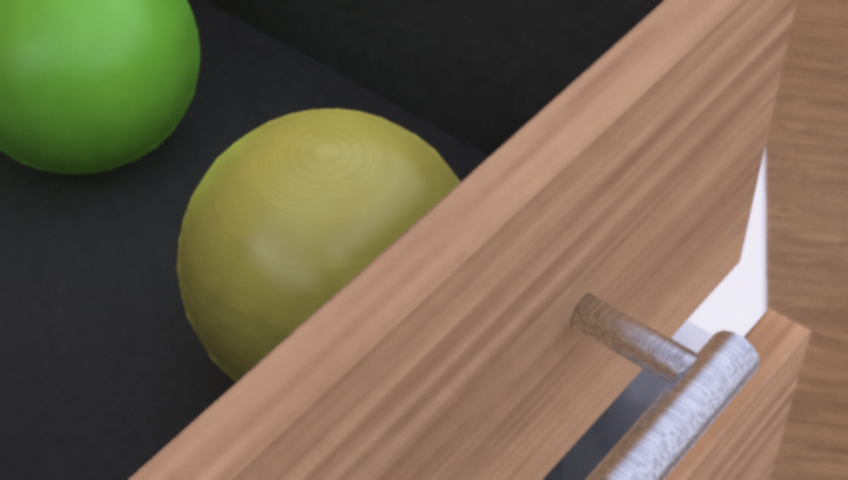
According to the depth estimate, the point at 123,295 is 0.397 meters from the camera.
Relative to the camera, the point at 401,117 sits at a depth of 0.441 meters.
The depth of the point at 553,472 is 0.456 meters.
